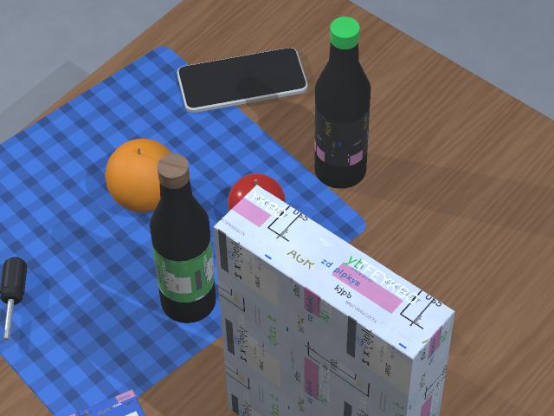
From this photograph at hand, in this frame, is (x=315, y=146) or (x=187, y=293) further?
(x=315, y=146)

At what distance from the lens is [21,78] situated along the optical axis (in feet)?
9.710

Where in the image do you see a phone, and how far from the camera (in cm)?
[241, 80], 173.7 cm

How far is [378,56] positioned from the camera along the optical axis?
1768 mm

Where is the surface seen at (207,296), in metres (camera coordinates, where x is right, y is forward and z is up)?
(-0.073, 1.518, -0.093)

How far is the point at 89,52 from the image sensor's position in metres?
3.001

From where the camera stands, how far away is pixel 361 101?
1538mm

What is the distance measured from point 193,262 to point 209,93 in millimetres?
332

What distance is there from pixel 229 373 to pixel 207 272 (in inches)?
4.84

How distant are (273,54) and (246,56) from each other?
3.4cm

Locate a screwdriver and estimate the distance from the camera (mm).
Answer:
[12,288], 1540 mm

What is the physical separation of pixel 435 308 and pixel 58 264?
0.557 m

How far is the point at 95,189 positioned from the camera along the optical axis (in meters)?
1.650

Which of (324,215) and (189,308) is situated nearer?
(189,308)

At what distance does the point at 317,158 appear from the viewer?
1.629 meters

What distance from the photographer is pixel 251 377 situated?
1.384m

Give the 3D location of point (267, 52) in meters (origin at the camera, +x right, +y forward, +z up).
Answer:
(-0.012, 1.764, 0.190)

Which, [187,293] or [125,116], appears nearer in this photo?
[187,293]

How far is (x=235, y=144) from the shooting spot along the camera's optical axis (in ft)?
5.536
